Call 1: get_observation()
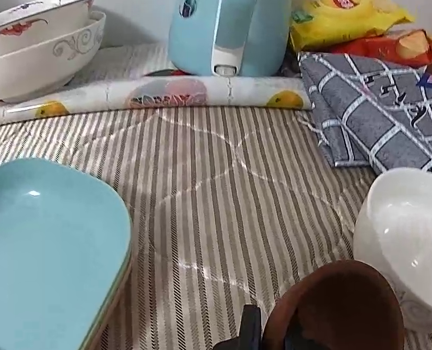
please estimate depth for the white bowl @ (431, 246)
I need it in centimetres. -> 19.8 cm
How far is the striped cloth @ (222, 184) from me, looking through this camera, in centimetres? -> 25.7 cm
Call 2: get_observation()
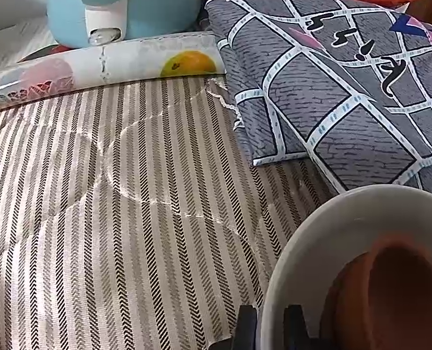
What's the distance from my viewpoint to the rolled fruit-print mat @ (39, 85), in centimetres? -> 19.9 cm
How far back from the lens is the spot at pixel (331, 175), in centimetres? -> 14.1 cm
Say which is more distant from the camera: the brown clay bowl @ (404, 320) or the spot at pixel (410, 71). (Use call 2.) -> the spot at pixel (410, 71)
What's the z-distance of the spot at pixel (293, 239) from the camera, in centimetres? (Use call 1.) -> 22.3 cm
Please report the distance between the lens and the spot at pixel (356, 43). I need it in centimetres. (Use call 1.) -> 37.4 cm
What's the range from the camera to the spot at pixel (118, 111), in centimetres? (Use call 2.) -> 21.1 cm
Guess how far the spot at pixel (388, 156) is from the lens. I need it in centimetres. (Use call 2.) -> 12.3 cm
